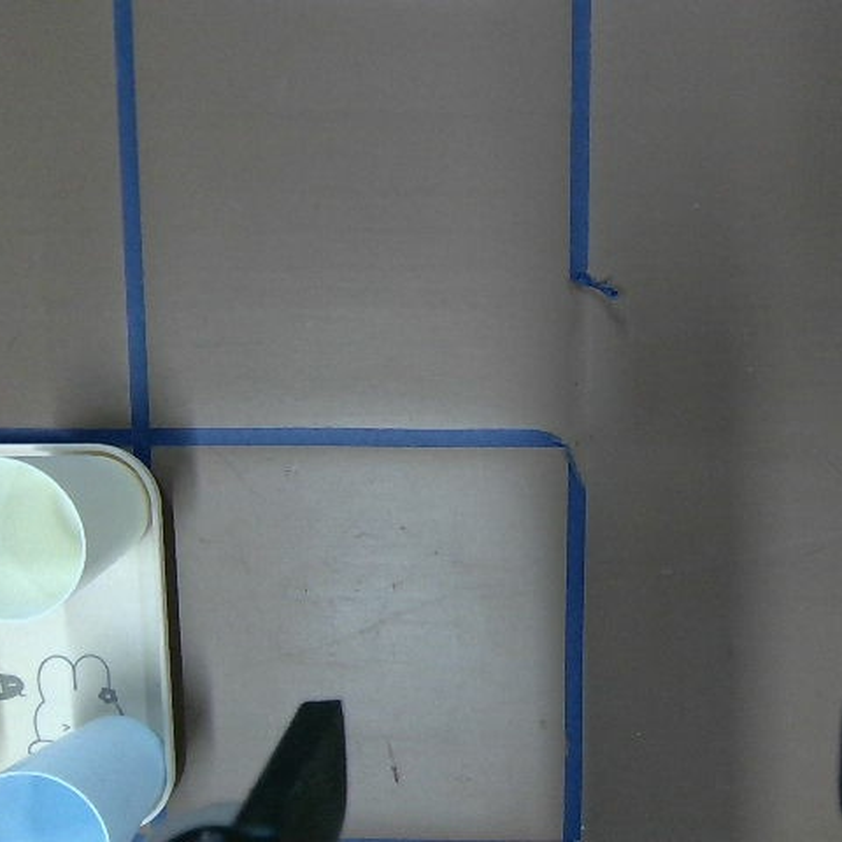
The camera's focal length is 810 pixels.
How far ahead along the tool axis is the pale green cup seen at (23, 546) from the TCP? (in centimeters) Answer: About 27.1 centimeters
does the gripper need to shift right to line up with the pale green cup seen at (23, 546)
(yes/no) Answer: No
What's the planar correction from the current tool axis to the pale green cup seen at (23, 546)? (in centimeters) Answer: Left by 28.8 centimeters; down by 3.7 centimeters
